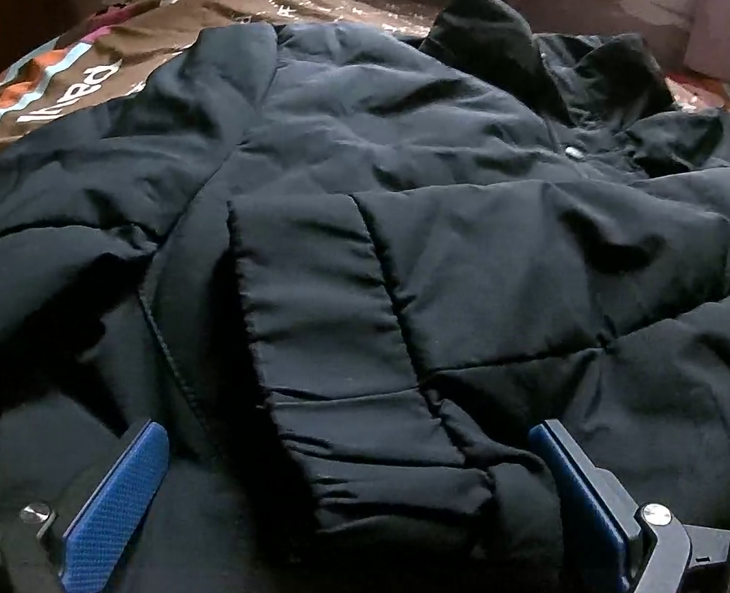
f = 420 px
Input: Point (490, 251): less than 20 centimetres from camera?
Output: Yes.
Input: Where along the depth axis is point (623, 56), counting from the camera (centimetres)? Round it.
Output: 25 centimetres.
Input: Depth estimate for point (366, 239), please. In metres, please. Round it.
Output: 0.11 metres.
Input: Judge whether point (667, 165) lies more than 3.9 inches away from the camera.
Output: Yes.
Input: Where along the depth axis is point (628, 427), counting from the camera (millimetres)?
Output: 106 millimetres.
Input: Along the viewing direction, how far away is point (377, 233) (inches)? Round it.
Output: 5 inches.
